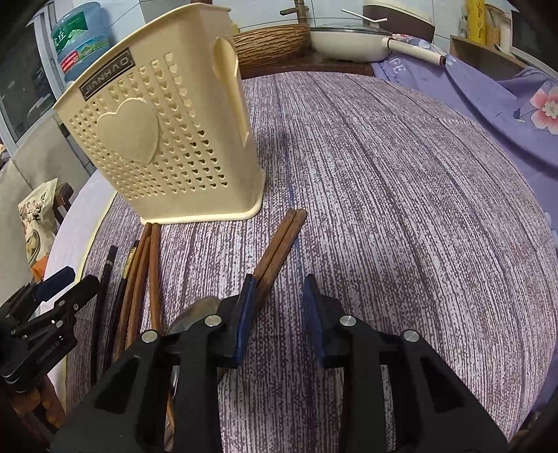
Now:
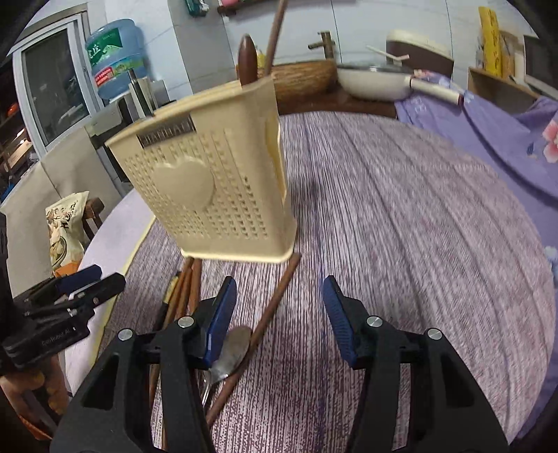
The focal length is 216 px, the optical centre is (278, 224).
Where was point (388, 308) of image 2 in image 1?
[381, 264]
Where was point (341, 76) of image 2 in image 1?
[315, 38]
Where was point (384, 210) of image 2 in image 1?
[366, 157]
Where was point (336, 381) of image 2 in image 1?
hidden
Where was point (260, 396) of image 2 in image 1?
[232, 384]
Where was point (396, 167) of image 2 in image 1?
[375, 116]
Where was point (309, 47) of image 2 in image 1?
[282, 13]
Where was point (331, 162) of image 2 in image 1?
[303, 113]
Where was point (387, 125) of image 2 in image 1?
[364, 81]
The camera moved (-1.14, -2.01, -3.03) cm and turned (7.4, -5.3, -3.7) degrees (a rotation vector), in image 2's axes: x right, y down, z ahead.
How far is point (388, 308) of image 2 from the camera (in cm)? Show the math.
Match in image 1: (381, 264)
Lens distortion: too large to triangulate
Estimated depth ≈ 14.7 cm
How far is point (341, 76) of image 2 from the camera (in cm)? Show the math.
Match in image 1: (315, 38)
Lens distortion: too large to triangulate
Estimated depth ≈ 56.7 cm
